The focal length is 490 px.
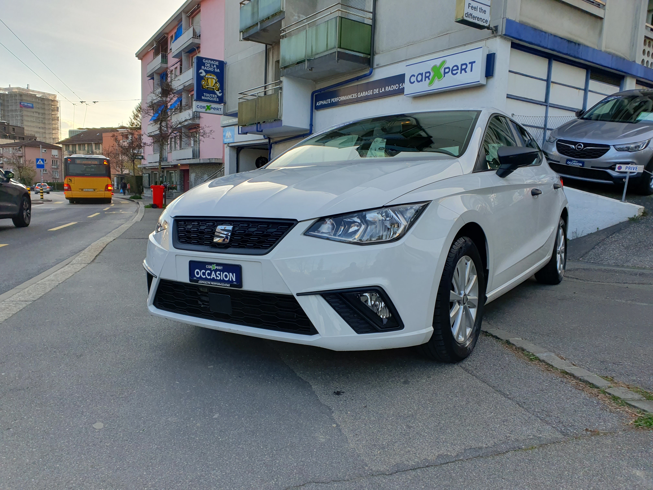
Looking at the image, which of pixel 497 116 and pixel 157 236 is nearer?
pixel 157 236

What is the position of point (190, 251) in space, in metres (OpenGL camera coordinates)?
(-0.74, -0.03, -2.68)

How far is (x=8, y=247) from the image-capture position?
8.08m

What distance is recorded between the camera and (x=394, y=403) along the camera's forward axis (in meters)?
2.44

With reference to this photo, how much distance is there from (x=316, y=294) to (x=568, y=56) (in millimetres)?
12177

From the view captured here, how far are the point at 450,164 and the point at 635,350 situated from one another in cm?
176

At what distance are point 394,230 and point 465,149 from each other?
1.15 meters

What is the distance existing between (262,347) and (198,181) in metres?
36.7

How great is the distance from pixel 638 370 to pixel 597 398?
0.60m

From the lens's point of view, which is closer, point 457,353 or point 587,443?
point 587,443

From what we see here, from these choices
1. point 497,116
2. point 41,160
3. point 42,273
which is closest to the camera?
point 497,116

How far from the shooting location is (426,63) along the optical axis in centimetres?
1219

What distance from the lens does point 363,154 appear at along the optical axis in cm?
370

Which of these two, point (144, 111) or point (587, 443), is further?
point (144, 111)

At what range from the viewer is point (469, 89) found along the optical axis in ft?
37.3

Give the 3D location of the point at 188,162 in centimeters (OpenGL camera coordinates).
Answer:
(-1068, 643, -3838)

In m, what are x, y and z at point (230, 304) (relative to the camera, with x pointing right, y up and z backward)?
(-0.51, -0.31, -2.59)

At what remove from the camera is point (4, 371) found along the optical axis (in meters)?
2.80

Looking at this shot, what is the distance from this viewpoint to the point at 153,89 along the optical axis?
165ft

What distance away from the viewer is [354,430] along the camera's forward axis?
2188 mm

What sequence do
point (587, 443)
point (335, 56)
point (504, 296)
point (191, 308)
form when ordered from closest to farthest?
point (587, 443), point (191, 308), point (504, 296), point (335, 56)

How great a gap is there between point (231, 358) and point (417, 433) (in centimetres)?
129

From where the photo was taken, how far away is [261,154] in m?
27.5
